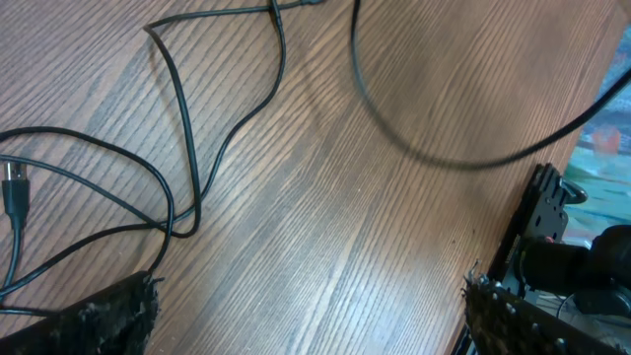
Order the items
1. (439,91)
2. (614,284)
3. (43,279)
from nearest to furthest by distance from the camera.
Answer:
1. (43,279)
2. (614,284)
3. (439,91)

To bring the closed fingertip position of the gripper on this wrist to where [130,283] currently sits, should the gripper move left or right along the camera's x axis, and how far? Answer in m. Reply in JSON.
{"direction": "left", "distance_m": 0.047}

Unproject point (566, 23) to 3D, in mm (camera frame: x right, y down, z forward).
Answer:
(421, -261, 534)

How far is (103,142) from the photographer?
0.269 m

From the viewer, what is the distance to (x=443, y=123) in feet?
1.368

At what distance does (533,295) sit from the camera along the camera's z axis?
39.9 centimetres

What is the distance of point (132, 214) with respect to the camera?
27.7 centimetres

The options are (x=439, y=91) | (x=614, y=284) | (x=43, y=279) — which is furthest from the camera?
(x=439, y=91)

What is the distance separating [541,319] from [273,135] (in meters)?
0.287

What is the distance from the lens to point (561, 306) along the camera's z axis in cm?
35.6

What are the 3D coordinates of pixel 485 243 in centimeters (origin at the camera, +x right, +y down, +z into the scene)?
(23.0, 8.9, 43.4)

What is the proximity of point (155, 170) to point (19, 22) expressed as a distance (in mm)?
154

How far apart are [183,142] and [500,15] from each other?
48.3 centimetres

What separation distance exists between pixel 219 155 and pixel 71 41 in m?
0.152

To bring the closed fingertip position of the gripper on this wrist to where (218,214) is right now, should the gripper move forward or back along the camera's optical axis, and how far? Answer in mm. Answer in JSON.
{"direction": "forward", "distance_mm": 209}

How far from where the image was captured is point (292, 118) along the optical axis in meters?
0.338

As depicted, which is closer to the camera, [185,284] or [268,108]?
[185,284]

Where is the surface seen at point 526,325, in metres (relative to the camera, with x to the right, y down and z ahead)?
(0.046, 0.032, 0.069)

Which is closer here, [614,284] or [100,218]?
[100,218]

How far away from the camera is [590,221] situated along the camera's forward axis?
3.663ft

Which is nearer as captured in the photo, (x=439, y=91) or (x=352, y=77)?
(x=352, y=77)

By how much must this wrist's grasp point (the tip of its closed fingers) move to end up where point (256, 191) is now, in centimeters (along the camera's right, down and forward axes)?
(-5.9, -2.0, 22.4)

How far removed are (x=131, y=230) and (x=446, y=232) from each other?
0.353 m

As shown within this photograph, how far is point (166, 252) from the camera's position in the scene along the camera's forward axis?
285 millimetres

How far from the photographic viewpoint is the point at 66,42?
266mm

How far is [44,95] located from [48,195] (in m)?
0.082

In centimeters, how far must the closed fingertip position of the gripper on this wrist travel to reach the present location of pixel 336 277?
26.4
